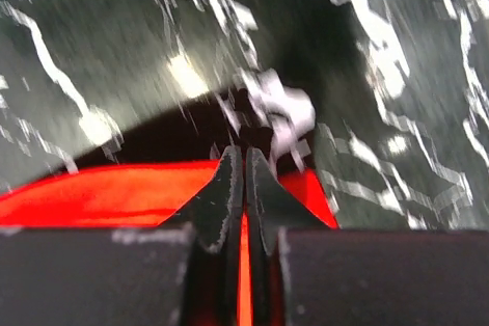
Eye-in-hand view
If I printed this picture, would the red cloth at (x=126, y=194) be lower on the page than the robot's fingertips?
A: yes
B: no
A
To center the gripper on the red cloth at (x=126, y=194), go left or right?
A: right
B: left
B
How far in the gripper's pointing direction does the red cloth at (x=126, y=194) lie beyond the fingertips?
0.021 m
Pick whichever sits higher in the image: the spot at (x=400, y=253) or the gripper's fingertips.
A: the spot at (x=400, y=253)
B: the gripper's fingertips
B
